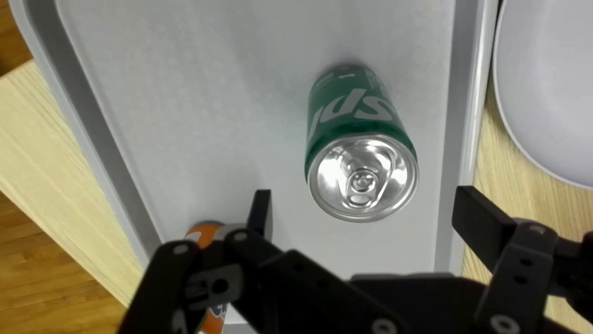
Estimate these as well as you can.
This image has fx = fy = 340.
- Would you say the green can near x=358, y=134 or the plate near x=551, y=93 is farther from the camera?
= plate
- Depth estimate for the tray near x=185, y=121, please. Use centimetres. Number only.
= 26.7
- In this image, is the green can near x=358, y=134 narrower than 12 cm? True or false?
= True
